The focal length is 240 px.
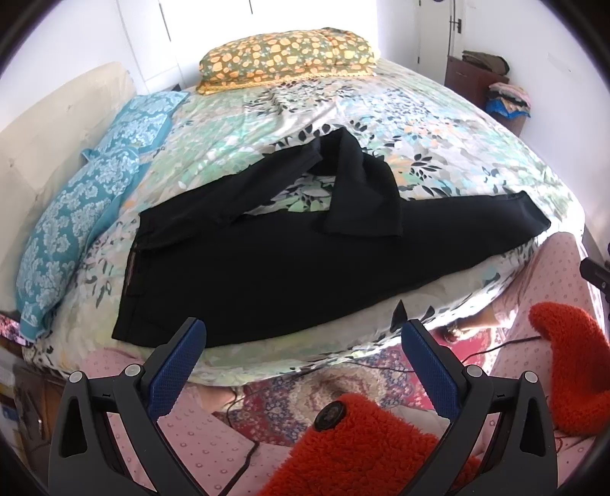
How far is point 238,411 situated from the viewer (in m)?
0.603

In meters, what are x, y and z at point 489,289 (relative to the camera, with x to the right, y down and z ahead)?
(0.348, 0.068, 0.329)

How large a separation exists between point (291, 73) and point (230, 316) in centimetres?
118.7

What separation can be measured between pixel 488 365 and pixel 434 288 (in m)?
0.615

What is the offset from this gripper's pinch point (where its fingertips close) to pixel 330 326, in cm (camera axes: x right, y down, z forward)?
(3.9, 6.7, 18.0)

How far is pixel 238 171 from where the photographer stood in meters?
0.569

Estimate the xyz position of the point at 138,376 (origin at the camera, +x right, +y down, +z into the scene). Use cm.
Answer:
(-5.8, 4.4, 6.0)

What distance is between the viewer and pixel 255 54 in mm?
812

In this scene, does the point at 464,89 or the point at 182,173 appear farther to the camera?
the point at 464,89

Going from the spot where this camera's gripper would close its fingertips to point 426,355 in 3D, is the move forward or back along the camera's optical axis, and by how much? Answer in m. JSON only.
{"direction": "back", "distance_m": 0.051}

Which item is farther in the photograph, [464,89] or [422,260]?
[464,89]

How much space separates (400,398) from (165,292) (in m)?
0.697

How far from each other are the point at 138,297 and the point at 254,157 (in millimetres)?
448

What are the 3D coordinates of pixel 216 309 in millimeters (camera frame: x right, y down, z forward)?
(-129, 86, 333)

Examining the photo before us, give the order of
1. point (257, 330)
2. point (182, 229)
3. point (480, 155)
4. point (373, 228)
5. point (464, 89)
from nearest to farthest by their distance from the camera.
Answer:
point (257, 330) → point (373, 228) → point (182, 229) → point (480, 155) → point (464, 89)

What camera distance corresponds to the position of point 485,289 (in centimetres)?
32.1

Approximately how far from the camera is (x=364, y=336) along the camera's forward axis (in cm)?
30.7

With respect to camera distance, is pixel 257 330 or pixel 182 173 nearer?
pixel 257 330

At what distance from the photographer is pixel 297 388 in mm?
635

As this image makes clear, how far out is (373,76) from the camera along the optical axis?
0.917 meters

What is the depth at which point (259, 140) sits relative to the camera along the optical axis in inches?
25.05

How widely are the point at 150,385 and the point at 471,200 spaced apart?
1.800 ft

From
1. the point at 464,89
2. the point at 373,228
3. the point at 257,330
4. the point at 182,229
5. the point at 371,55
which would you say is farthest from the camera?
the point at 464,89

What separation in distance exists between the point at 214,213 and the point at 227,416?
62.9cm

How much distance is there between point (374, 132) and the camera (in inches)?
23.21

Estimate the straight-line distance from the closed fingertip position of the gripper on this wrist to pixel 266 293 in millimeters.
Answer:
217

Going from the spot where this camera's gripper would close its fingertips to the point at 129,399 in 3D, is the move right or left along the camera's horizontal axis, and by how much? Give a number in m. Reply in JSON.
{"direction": "left", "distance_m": 0.053}
